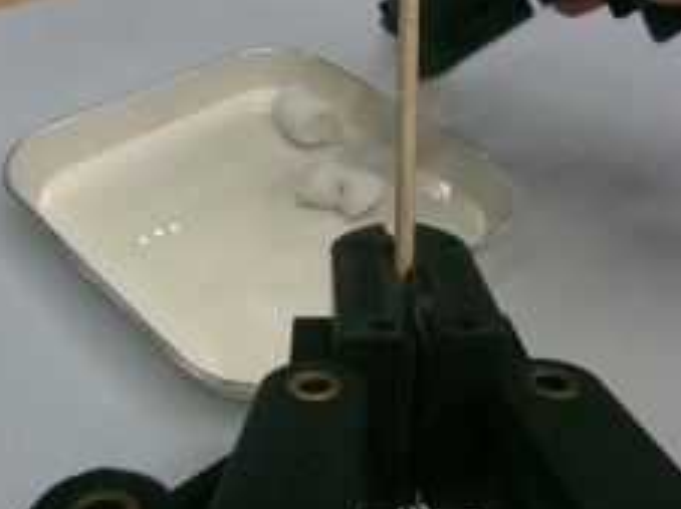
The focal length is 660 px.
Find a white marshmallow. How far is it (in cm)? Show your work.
Position in the image: (305, 118)
Edges: (280, 92), (329, 141)
Size in pixels = sqrt((329 - 280)^2 + (141 - 92)^2) = 69 px
Actual size ≈ 3.0 cm
Depth = focal length * actual size / size in pixels = 660 * 3.0 / 69 = 28.7 cm
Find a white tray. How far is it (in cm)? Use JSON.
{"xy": [155, 179], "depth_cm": 26.1}
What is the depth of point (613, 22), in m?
0.406
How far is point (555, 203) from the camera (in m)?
0.275
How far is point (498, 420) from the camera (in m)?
0.074
